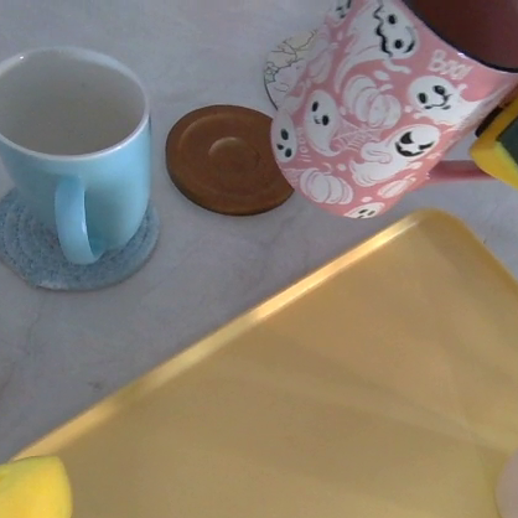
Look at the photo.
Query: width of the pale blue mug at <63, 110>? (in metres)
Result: ~0.081 m.
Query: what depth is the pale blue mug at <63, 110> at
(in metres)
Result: ~0.290 m.
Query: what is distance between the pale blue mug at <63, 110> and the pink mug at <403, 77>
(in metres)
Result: ~0.211 m.
